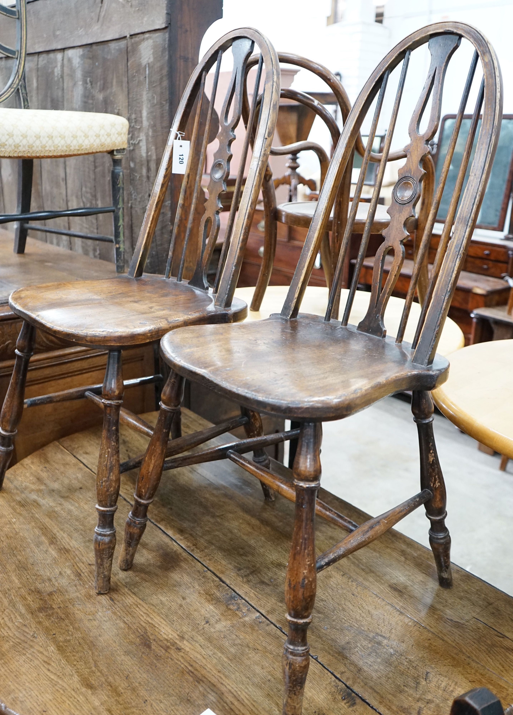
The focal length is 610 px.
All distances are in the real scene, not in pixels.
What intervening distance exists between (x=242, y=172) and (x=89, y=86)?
1.18 m

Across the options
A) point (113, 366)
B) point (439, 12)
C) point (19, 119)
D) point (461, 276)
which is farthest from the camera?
point (439, 12)

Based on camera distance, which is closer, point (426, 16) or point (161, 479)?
point (161, 479)

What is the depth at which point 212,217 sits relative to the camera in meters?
1.33

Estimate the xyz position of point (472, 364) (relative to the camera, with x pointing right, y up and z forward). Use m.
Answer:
(0.39, -0.01, 1.09)

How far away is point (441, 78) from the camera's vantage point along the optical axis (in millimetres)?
1063

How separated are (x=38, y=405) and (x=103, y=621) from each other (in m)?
0.55

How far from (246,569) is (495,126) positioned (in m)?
0.91

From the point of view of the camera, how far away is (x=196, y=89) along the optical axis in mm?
1462

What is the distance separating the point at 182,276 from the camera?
5.06ft

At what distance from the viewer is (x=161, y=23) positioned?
1779 millimetres

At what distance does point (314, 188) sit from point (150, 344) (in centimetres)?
173

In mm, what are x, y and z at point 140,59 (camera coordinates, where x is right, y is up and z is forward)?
(-359, 923, 1896)

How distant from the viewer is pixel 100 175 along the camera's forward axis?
2260mm

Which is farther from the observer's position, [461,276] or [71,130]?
[461,276]

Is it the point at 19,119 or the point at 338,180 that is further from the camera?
the point at 19,119

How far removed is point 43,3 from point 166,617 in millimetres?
2311

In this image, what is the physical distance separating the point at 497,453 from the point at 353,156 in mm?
2292

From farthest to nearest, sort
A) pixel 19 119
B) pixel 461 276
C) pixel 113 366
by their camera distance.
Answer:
1. pixel 461 276
2. pixel 19 119
3. pixel 113 366

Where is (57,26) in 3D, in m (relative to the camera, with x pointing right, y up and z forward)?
(-0.75, 1.24, 2.29)

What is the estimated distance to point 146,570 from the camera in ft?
3.96

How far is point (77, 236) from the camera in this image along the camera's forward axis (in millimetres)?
1940

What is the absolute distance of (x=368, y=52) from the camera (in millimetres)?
4555
